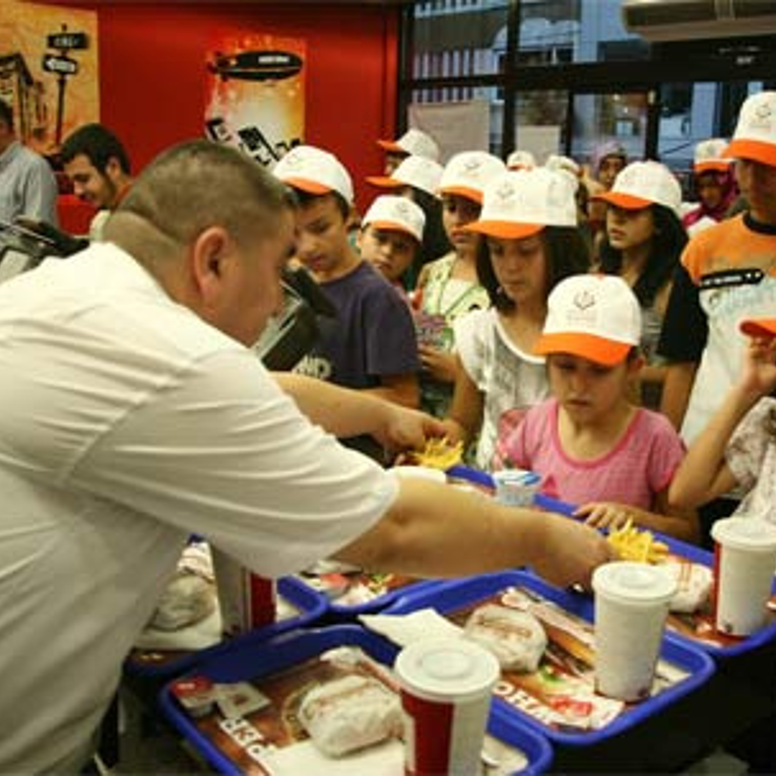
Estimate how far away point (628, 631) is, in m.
1.13
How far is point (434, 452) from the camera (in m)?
1.95
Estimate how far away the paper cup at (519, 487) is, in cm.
164.4
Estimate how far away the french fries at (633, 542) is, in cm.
150.2
